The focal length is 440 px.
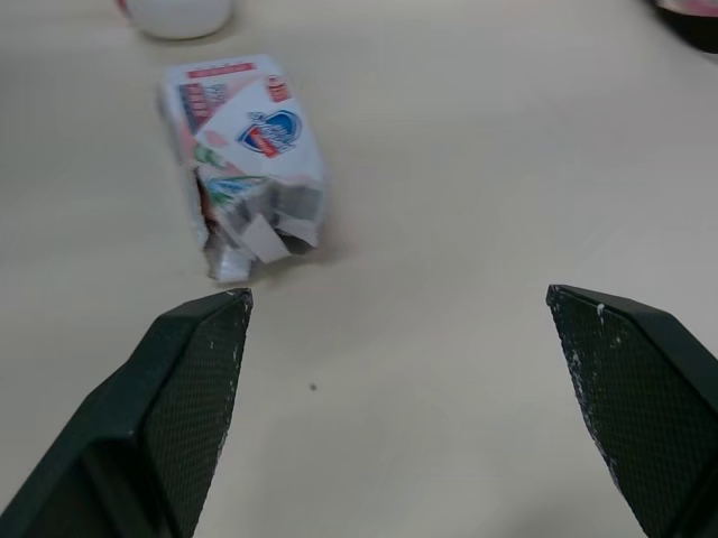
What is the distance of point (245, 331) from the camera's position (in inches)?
3.88

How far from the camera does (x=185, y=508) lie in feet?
0.22

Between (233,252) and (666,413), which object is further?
(233,252)

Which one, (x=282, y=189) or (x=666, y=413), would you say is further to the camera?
(x=282, y=189)

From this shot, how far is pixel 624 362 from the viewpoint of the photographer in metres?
0.07

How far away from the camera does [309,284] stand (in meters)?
0.19

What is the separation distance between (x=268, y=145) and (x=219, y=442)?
0.15m

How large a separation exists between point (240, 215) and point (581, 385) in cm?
13.4

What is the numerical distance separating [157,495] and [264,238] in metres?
0.13

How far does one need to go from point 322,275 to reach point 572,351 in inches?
4.61

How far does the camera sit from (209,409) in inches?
3.00

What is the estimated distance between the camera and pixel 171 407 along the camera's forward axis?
62 millimetres

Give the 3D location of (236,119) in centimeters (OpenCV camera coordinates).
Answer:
(-5.9, -7.2, 20.5)

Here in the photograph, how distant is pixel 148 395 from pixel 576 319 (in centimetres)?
8.0

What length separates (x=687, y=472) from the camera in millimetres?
61

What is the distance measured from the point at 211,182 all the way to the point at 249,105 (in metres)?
0.06

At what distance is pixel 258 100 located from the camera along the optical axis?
0.708 feet

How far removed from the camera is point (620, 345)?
7.5 cm

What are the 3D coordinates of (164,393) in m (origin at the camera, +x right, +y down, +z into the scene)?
(-0.027, 0.017, 0.060)

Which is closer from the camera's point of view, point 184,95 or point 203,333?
point 203,333

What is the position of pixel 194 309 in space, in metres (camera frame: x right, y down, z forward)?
(-0.030, 0.007, 0.079)
